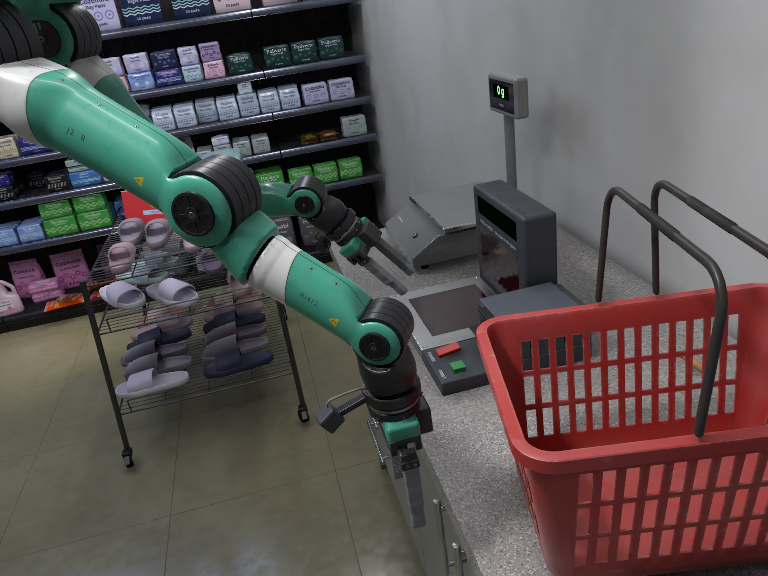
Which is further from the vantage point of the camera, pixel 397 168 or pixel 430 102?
pixel 397 168

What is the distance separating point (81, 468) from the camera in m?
2.524

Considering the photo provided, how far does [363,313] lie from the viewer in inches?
27.43

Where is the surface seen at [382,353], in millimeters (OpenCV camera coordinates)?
(-2, 71, 678)

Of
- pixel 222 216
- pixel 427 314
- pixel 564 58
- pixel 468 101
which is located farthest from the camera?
pixel 468 101

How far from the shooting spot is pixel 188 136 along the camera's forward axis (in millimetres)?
3719

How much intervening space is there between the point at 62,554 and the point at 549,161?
202.9 cm

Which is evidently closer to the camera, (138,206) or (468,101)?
(468,101)

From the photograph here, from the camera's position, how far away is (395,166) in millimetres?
3635

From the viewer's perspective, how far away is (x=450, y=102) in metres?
2.425

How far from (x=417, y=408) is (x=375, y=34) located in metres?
3.060

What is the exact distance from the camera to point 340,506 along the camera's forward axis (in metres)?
2.146

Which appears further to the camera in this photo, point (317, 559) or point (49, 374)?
point (49, 374)

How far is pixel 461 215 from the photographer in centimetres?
162.7

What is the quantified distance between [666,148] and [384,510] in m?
1.456

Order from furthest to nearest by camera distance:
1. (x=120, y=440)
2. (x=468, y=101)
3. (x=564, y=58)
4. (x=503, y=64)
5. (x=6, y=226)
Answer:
(x=6, y=226), (x=120, y=440), (x=468, y=101), (x=503, y=64), (x=564, y=58)

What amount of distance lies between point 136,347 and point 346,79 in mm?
1979

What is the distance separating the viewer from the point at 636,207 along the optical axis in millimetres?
702

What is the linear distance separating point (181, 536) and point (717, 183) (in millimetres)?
1928

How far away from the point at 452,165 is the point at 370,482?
4.237ft

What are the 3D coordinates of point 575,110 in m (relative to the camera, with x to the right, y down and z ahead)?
(0.468, -0.433, 1.526)

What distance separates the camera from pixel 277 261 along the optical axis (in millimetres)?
677

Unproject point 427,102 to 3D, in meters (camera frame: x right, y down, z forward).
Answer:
(0.190, -0.809, 2.725)
